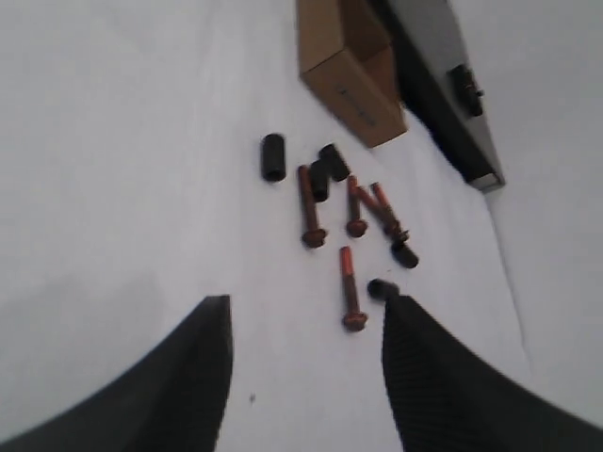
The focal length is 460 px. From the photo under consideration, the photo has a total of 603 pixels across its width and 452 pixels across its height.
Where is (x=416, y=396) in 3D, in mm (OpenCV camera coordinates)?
(22, 37, 92)

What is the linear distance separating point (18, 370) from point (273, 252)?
0.573 ft

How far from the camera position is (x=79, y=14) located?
0.247 metres

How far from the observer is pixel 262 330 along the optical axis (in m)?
0.282

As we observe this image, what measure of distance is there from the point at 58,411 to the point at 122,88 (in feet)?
0.533

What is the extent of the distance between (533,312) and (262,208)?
0.711 meters

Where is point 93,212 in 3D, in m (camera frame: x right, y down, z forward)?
(-0.096, 0.003, 0.215)

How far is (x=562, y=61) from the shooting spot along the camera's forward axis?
1031 millimetres

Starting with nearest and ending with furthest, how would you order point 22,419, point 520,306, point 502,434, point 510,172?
point 502,434 < point 22,419 < point 520,306 < point 510,172

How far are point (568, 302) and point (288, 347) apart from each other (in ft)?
2.314

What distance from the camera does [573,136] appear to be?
943 mm

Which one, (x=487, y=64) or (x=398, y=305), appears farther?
(x=487, y=64)

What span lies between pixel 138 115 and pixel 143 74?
0.030 m

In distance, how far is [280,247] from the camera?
0.329 meters

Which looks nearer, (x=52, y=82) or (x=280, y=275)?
(x=52, y=82)

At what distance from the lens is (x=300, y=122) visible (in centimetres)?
42.0

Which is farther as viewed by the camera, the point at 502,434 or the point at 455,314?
the point at 455,314

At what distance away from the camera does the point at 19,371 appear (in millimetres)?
168

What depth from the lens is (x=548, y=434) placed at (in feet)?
0.202

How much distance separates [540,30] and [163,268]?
115.8 cm

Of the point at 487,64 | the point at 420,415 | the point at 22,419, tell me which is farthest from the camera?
the point at 487,64

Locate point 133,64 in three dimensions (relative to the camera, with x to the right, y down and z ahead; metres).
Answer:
(-0.097, -0.081, 0.268)

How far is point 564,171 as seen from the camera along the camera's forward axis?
923mm
